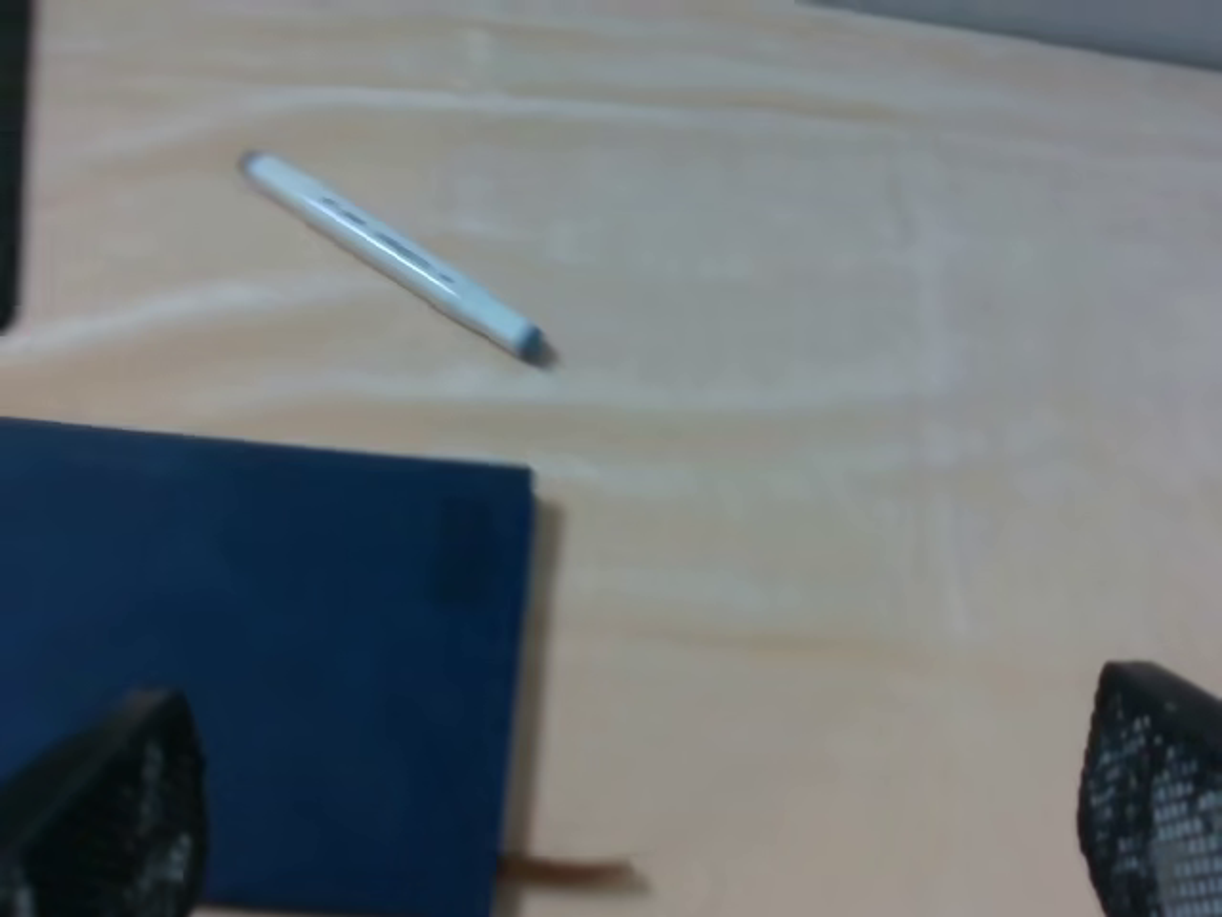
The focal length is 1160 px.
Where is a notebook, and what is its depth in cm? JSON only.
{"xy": [329, 600], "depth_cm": 40.3}
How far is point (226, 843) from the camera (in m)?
0.367
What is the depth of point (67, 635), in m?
0.393
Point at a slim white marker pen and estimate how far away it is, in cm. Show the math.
Pixel: (340, 220)
Edge pixels: (245, 157), (543, 353)
Apparent size = √((543 - 245)² + (353 - 157)²) = 357 px
True size ≈ 15.9 cm
Depth = focal length × true size / apparent size = 1160 × 15.9 / 357 = 51.7 cm
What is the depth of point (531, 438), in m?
0.456
